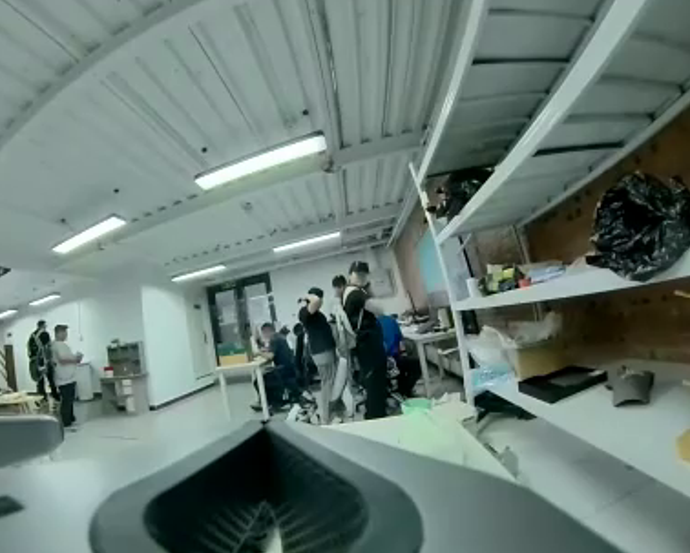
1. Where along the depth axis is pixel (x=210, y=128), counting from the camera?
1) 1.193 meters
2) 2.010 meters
2
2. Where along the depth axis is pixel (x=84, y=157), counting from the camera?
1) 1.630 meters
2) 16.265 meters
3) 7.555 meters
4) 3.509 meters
1
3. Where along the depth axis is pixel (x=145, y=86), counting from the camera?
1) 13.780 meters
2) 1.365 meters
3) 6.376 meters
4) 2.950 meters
2
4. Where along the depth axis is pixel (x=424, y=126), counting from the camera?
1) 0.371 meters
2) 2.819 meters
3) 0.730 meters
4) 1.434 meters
2
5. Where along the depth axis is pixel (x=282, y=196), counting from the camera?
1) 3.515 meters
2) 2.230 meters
1
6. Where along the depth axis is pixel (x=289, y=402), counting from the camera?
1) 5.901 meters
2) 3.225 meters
2
